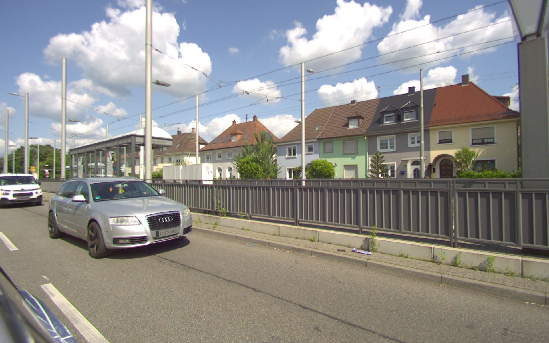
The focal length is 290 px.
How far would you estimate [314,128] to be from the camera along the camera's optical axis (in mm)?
37956

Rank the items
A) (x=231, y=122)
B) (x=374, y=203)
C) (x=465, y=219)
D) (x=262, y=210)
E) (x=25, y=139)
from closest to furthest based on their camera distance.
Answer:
(x=465, y=219) → (x=374, y=203) → (x=262, y=210) → (x=25, y=139) → (x=231, y=122)

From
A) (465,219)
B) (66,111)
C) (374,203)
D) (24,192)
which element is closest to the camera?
(465,219)

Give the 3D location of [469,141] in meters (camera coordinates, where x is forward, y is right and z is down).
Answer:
(25.92, 18.09, -2.59)

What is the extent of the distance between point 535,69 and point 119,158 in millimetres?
13357

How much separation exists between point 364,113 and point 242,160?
16587mm

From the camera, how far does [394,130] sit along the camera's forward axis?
2951cm

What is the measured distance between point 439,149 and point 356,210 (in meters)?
26.9

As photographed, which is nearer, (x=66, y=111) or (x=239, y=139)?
(x=66, y=111)

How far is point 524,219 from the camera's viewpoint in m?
3.61

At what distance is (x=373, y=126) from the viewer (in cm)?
3226

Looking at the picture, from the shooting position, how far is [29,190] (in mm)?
15252

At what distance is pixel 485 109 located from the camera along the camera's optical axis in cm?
2620

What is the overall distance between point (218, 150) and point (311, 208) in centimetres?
4234

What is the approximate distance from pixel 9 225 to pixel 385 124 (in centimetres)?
3163

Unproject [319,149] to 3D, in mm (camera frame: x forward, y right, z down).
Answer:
(35772, 6223, -2611)

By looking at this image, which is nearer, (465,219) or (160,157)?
(465,219)

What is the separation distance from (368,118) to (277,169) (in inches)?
529

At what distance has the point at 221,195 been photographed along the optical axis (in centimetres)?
759

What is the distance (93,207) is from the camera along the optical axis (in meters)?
5.75

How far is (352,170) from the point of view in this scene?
33.1 meters

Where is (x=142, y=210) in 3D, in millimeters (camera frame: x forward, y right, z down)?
(5685, -2550, 773)

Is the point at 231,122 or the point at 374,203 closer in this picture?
the point at 374,203
